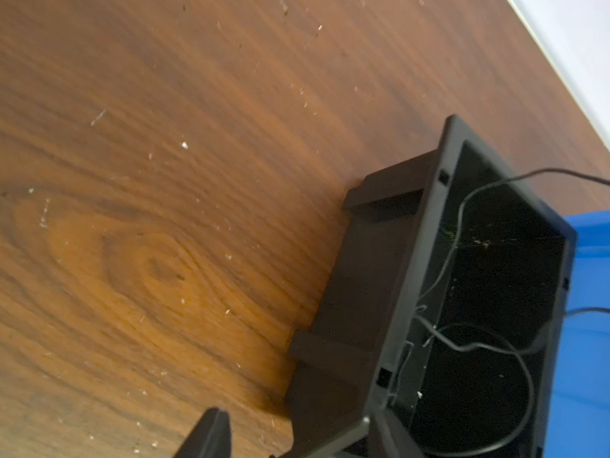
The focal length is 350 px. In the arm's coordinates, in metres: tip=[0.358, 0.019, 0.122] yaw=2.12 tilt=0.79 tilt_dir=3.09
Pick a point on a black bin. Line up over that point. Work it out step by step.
Black bin: pixel (362, 266)
Spot straight below the gripper: (197, 349)
Error right in the picture ≈ 0.078 m
Error up in the picture ≈ 0.040 m
Picture right, in the arm's axes = (cos(yaw), sin(yaw)) = (cos(2.12), sin(2.12)) = (-0.522, 0.853)
Picture up, in the arm's axes = (-sin(yaw), cos(yaw)) = (-0.853, -0.522)
Move = error right × picture right + error up × picture up = 0.078 × (-0.522, 0.853) + 0.040 × (-0.853, -0.522) = (-0.075, 0.046) m
Goal = tip + move = (0.358, 0.019) + (-0.075, 0.046) = (0.283, 0.065) m
Length of the move = √((-0.075)² + 0.046²) = 0.088 m
Already lined up (within 0.02 m)? 0.088 ≥ 0.02, so no
